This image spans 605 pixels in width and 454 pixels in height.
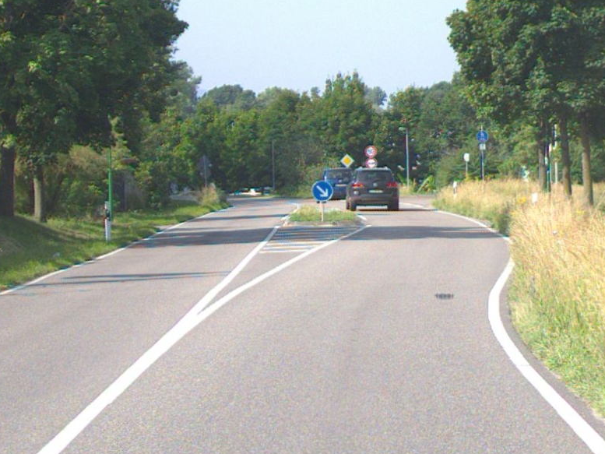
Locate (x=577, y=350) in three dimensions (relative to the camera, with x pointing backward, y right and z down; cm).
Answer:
(-2125, 220, 97)

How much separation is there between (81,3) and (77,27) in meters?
5.34

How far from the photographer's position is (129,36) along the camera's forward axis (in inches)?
2414

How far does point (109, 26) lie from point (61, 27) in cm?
727

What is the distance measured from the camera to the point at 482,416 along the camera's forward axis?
1668cm

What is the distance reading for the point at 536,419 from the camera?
54.1 ft

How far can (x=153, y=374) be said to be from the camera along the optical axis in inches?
773

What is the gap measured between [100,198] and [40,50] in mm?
17679

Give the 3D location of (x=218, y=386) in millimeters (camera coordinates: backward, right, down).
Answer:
(-18748, -587, 1115)

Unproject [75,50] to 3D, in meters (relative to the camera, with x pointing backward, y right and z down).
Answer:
(-60.66, -5.17, -3.98)

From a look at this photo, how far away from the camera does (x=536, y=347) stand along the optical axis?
22.8m

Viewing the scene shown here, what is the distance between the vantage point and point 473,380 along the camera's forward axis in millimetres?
18962

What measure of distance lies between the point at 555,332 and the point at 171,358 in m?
4.66

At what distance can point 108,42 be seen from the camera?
62.0 metres

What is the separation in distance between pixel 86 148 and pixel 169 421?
6119cm

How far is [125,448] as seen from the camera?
14.6 meters

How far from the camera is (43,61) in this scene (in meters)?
61.5
